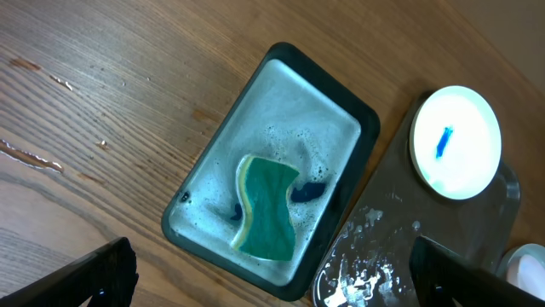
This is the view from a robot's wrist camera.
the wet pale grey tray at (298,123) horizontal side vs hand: right
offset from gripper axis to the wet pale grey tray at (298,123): 3.5 centimeters to the right and 5.7 centimeters down
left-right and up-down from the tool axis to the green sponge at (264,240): 1.0 centimeters to the left and 16.5 centimeters down
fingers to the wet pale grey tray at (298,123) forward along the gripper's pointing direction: 28.8 centimeters
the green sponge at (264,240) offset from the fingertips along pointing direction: 18.0 centimeters
